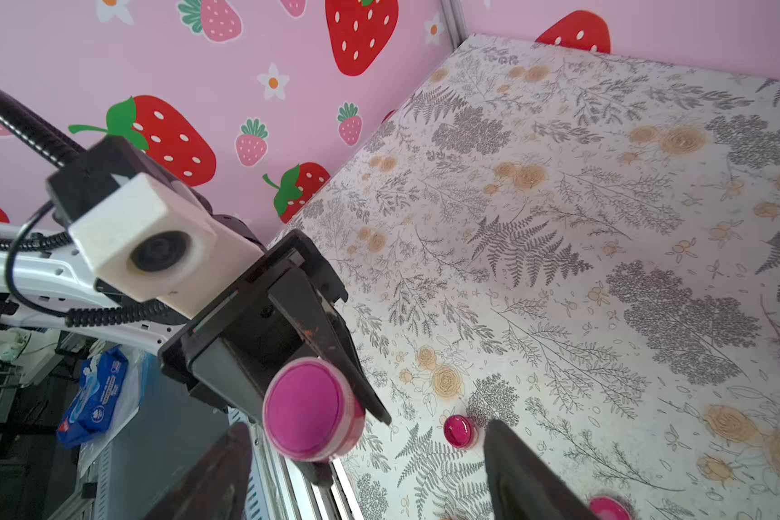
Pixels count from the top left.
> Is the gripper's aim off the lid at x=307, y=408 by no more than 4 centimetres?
Yes
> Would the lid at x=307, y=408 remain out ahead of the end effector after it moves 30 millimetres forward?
No
